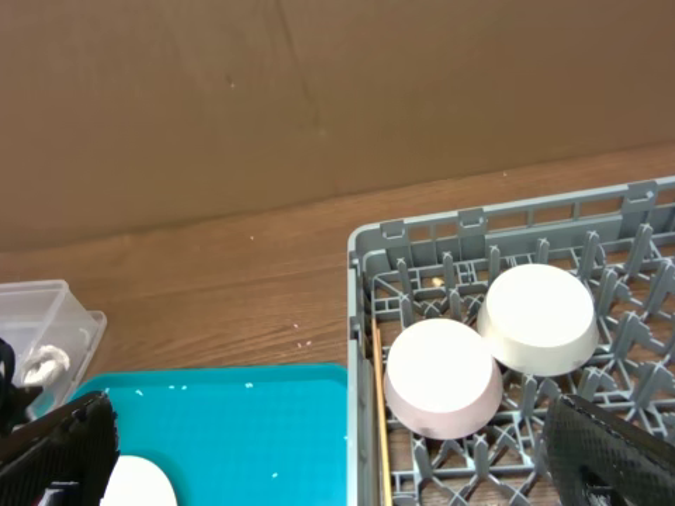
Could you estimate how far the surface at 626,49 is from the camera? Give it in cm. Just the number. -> 58.5
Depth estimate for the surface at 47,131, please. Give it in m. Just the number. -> 0.709
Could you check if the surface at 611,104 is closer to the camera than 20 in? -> No.
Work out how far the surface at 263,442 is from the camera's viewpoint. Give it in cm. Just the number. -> 52.2
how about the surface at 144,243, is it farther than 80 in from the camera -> No.
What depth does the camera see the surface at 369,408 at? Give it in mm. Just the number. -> 460
